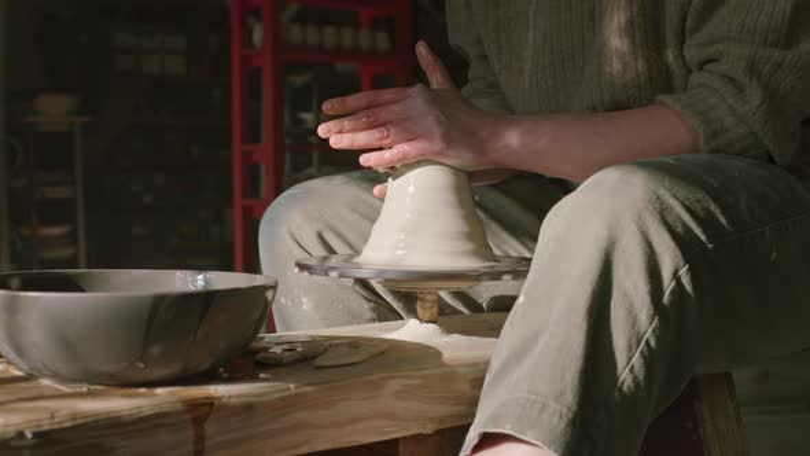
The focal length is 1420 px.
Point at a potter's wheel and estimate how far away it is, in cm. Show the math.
Pixel: (416, 276)
Opposite edges: (295, 268), (523, 276)
Apparent size = sqrt((523 - 295)**2 + (276 - 268)**2) = 228 px
True size ~ 24.1 cm
Distance = focal length * true size / apparent size = 1420 * 24.1 / 228 = 150.1 cm
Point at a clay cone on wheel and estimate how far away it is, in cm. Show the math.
Pixel: (427, 221)
Opposite edges: (372, 228), (478, 217)
Apparent size = sqrt((478 - 372)**2 + (228 - 217)**2) = 107 px
True size ~ 11.9 cm
Distance = focal length * true size / apparent size = 1420 * 11.9 / 107 = 157.9 cm
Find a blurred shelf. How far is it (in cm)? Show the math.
Pixel: (327, 58)
Opposite edges: (242, 54), (396, 61)
Apparent size = sqrt((396 - 242)**2 + (61 - 54)**2) = 154 px
True size ~ 44.1 cm
Distance = focal length * true size / apparent size = 1420 * 44.1 / 154 = 406.6 cm
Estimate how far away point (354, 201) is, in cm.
186.4
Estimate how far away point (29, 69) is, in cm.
574.0
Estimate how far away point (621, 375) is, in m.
1.30
